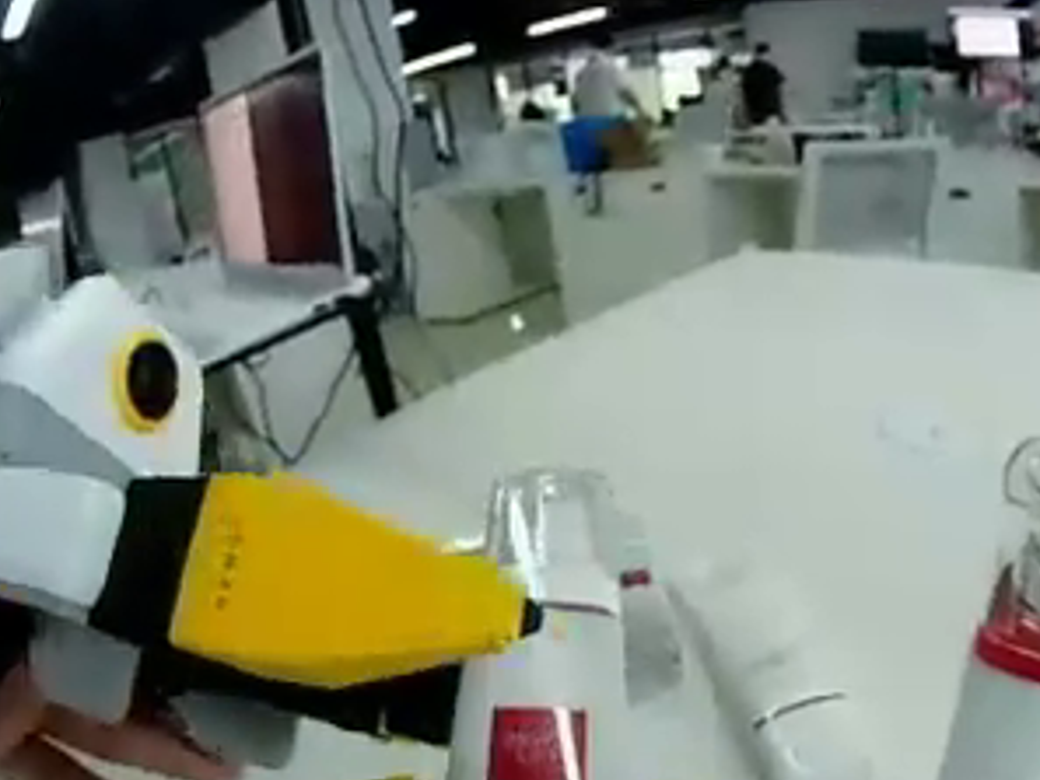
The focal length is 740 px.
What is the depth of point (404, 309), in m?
3.919
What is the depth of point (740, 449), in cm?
54.6
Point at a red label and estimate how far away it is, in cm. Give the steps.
Location: (541, 750)
Endpoints: (491, 750), (586, 750)
Size in pixels = 586 - 491 = 95 px
True size ≈ 1.4 cm
Distance from the camera = focal length * true size / size in pixels = 740 * 1.4 / 95 = 10.9 cm
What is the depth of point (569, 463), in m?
0.576
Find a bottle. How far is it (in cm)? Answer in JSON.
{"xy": [1038, 662], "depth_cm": 14.4}
